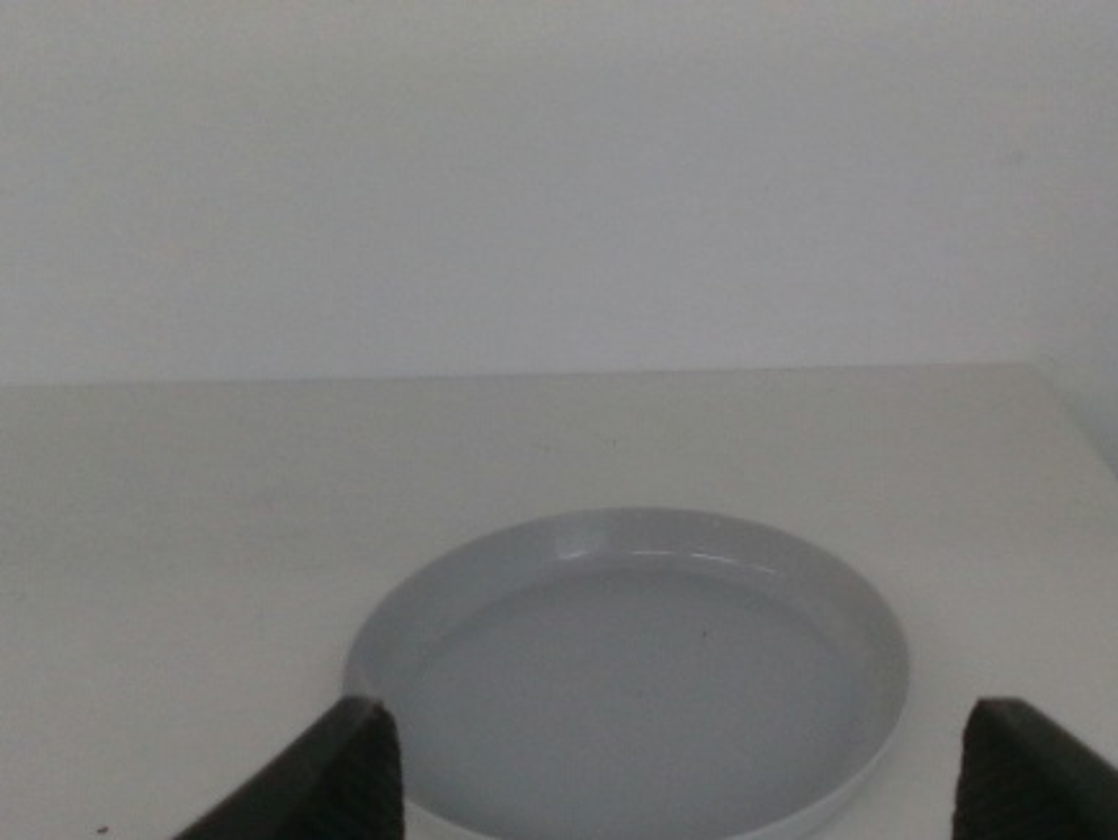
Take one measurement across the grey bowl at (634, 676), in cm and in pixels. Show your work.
True size ≈ 18.0 cm
Edges: (347, 667), (898, 718)
Size in pixels = √((898 - 347)² + (718 - 667)²) = 553 px
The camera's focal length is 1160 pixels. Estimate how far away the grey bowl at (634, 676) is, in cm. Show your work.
Depth = focal length × true size / size in pixels = 1160 × 18.0 / 553 = 37.8 cm
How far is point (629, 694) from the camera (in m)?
0.393
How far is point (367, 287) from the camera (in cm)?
64.2
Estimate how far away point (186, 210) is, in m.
0.627
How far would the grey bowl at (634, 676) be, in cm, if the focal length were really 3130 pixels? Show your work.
Depth = focal length × true size / size in pixels = 3130 × 18.0 / 553 = 101.9 cm
